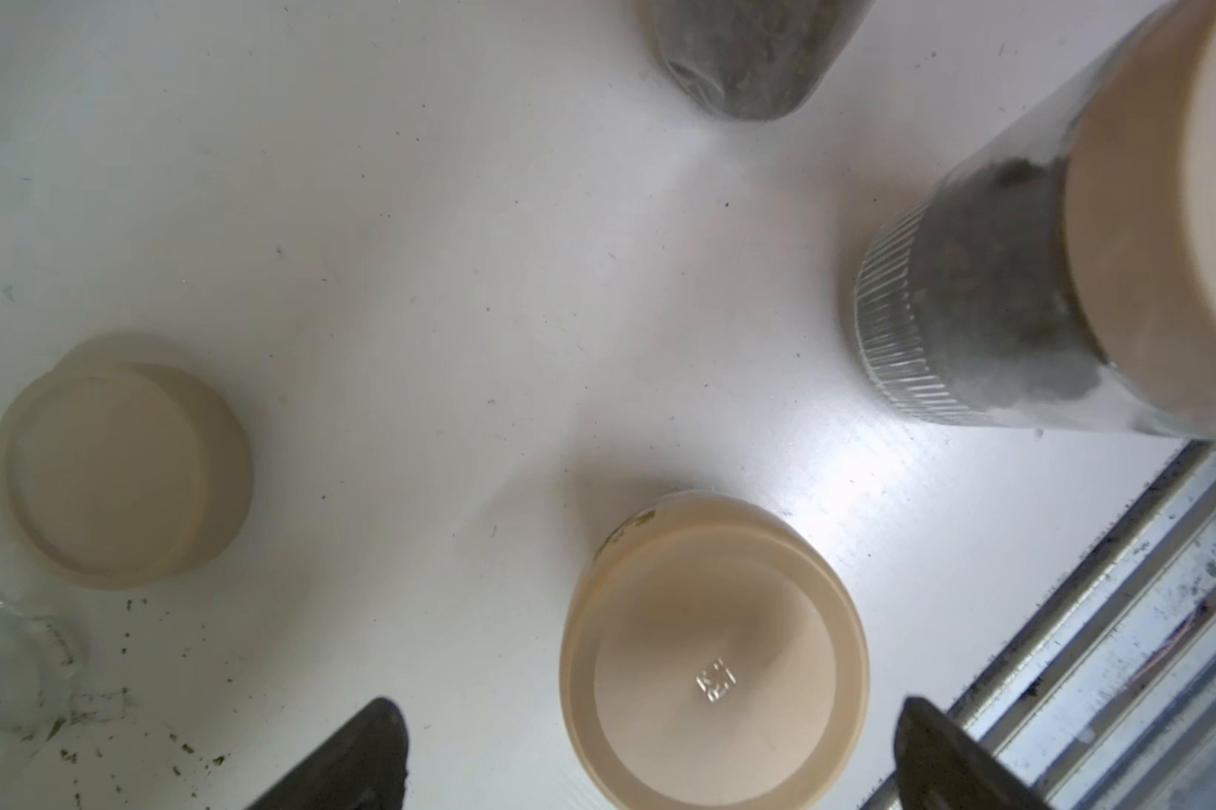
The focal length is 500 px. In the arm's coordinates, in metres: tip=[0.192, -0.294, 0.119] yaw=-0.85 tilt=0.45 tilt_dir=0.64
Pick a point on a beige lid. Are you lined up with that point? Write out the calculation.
Beige lid: pixel (713, 640)
Where the gripper would land: (647, 657)
Gap right in the picture ≈ 0.017 m
Gap up in the picture ≈ 0.004 m
Picture right, in the arm's axes = (cos(yaw), sin(yaw)) = (cos(-0.85), sin(-0.85)) = (0.660, -0.751)
Picture up, in the arm's axes = (-sin(yaw), cos(yaw)) = (0.751, 0.660)
Move = gap right × picture right + gap up × picture up = 0.017 × (0.660, -0.751) + 0.004 × (0.751, 0.660) = (0.014, -0.010) m
New position = tip + move = (0.192, -0.294) + (0.014, -0.010) = (0.206, -0.304) m
Distance to move = √(0.014² + (-0.010)²) = 0.017 m
Lined up (within 0.02 m)? 0.017 < 0.02, so yes
